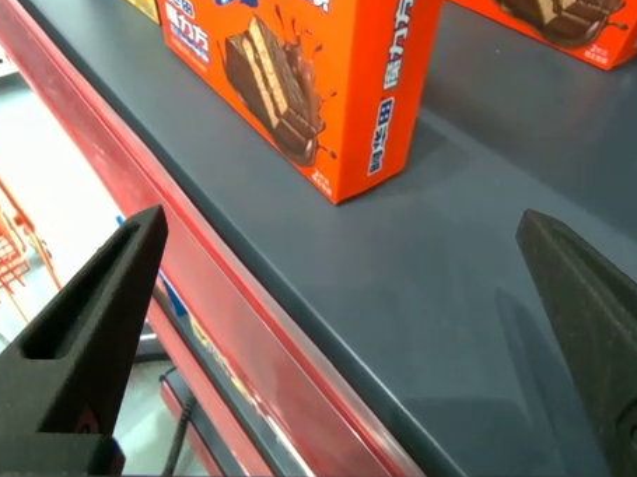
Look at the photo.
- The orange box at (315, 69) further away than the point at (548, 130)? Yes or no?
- No
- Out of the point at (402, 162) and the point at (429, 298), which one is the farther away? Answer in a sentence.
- Of the point at (402, 162) and the point at (429, 298), the more distant from the viewpoint is the point at (402, 162).
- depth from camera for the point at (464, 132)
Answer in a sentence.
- The estimated depth of the point at (464, 132) from the camera is 25.3 cm.
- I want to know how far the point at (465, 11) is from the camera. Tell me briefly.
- The depth at the point at (465, 11) is 33.6 cm.
